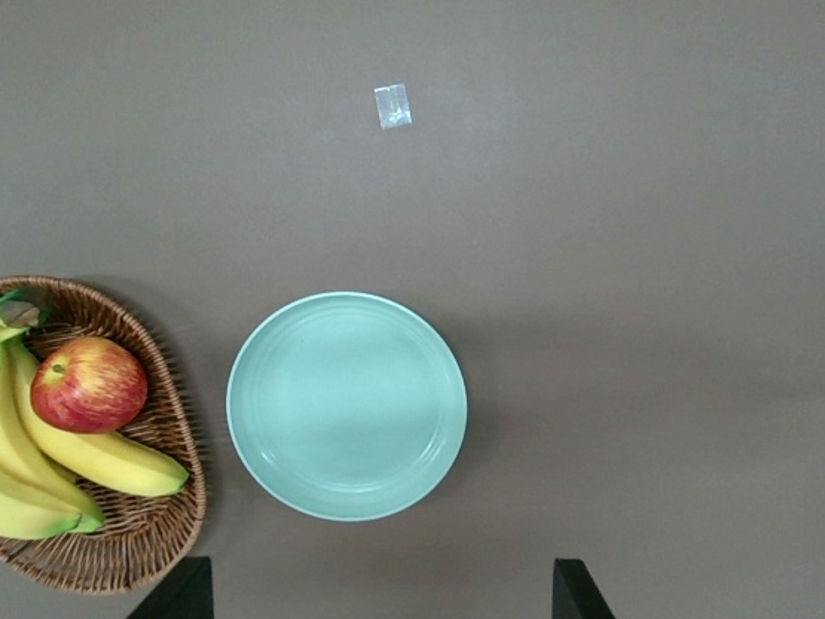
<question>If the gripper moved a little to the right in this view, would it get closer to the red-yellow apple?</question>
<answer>no</answer>
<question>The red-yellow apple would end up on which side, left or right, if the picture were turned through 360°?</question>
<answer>left</answer>
